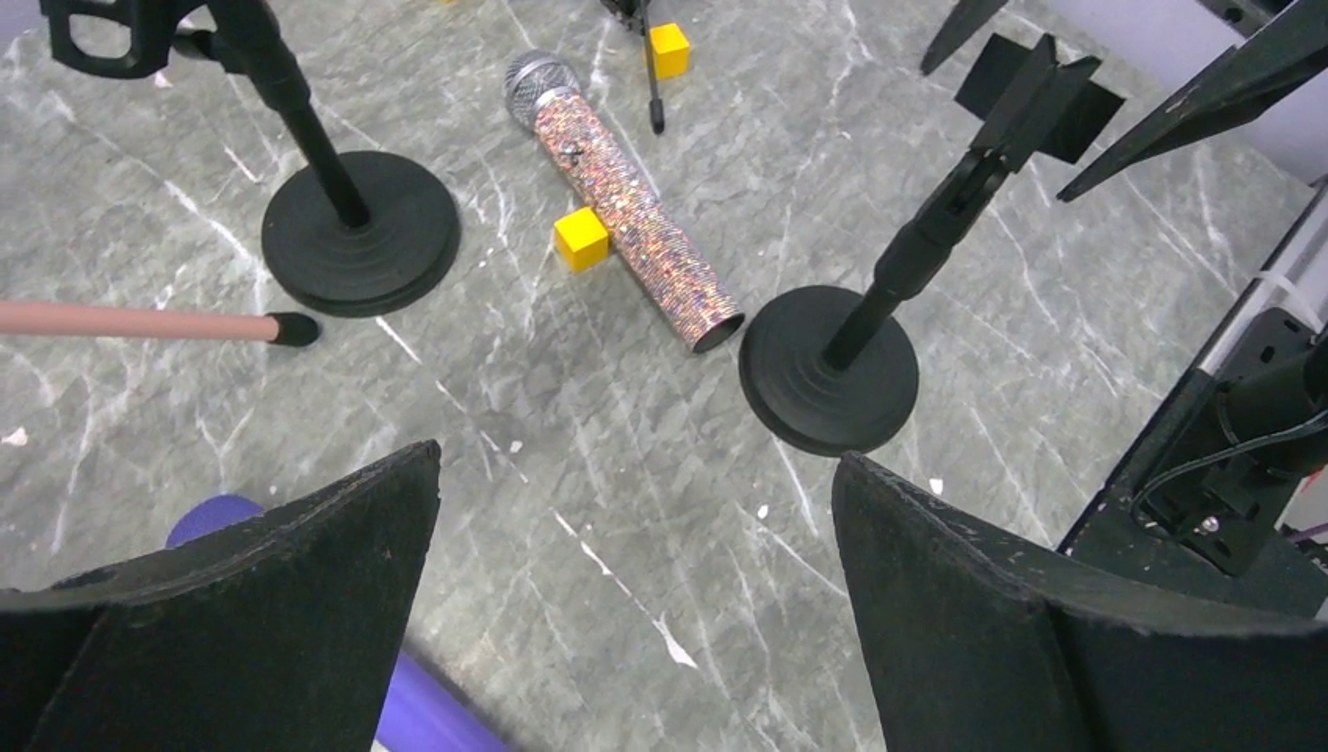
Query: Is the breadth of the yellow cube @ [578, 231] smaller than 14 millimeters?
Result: No.
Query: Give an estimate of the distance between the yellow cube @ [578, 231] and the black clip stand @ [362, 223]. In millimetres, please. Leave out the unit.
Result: 129
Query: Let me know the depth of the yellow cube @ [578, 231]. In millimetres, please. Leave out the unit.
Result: 410
